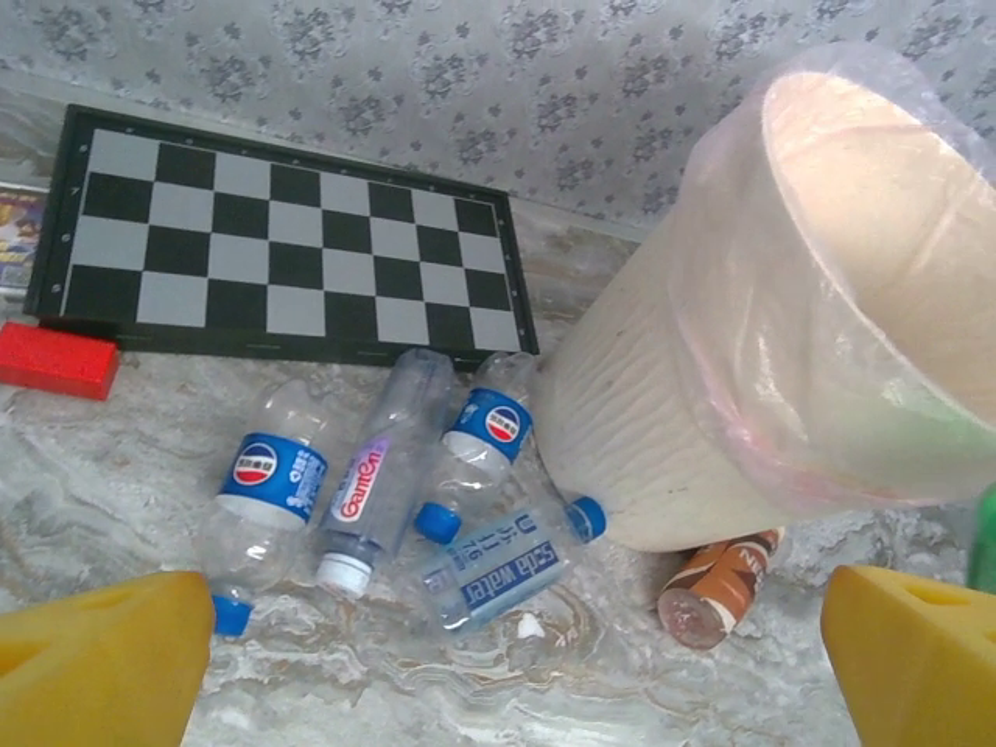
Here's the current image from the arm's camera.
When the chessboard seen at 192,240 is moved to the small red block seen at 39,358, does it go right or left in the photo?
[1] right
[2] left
2
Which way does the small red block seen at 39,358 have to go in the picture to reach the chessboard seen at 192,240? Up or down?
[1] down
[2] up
2
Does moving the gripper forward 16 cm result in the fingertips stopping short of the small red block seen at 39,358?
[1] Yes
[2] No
1
